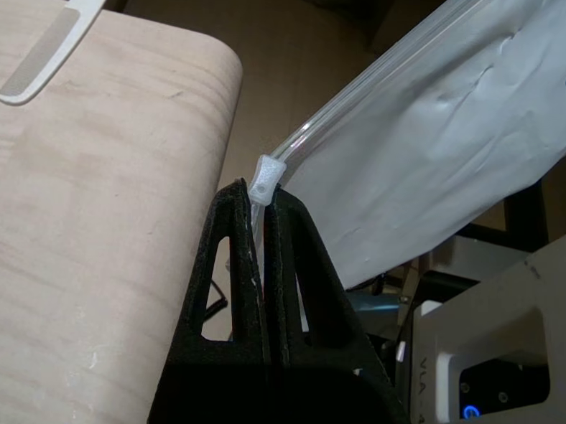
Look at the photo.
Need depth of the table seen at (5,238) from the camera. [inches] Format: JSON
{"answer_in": 9.9}
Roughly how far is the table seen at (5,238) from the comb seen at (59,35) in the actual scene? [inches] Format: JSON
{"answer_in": 6.7}
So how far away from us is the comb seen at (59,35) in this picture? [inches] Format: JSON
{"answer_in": 13.0}
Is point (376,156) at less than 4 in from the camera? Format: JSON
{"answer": false}
